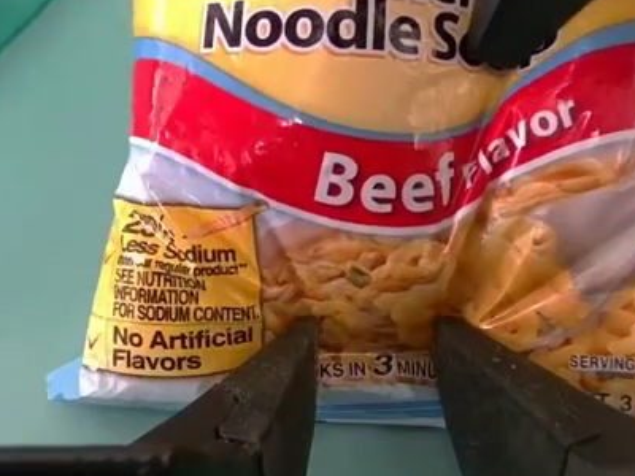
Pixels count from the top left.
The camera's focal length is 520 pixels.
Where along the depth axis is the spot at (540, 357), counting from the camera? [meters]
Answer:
0.091 meters, roughly.
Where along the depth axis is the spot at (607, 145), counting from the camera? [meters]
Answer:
0.089 meters, roughly.
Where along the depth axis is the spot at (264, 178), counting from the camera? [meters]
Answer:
0.092 meters, roughly.
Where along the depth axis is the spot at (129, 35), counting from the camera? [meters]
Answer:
0.156 meters, roughly.
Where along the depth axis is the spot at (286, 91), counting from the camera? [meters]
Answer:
0.090 meters, roughly.
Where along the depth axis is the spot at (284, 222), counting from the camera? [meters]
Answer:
0.094 meters, roughly.
